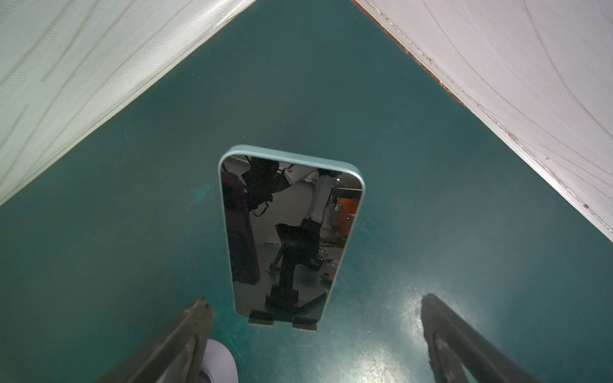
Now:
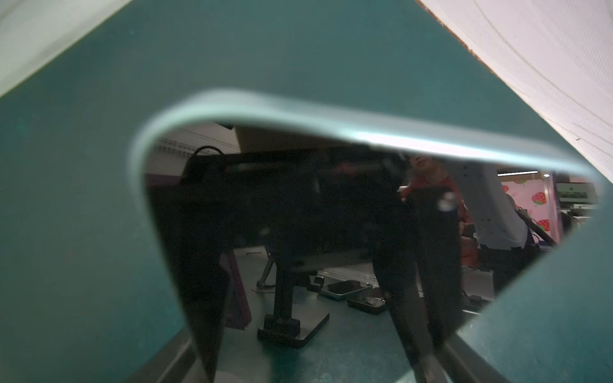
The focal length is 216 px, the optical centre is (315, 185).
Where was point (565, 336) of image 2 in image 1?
[505, 319]
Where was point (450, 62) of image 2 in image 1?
[424, 93]
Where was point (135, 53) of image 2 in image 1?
[193, 86]
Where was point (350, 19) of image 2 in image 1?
[345, 60]
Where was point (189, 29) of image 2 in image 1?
[229, 69]
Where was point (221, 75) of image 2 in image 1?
[248, 101]
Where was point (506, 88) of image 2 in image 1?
[471, 114]
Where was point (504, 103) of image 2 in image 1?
[468, 127]
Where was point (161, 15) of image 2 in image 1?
[211, 60]
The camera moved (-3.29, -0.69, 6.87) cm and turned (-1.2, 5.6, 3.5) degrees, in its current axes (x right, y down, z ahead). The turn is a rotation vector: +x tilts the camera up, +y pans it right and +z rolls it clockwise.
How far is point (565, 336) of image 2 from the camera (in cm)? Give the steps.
Match in image 1: (505, 319)
Lens distortion: small, but non-square pixels can throw off triangulation
Estimated depth ≈ 19.7 cm
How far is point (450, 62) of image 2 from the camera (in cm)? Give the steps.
Match in image 1: (424, 93)
Lens distortion: small, but non-square pixels can throw off triangulation
Estimated depth ≈ 22.1 cm
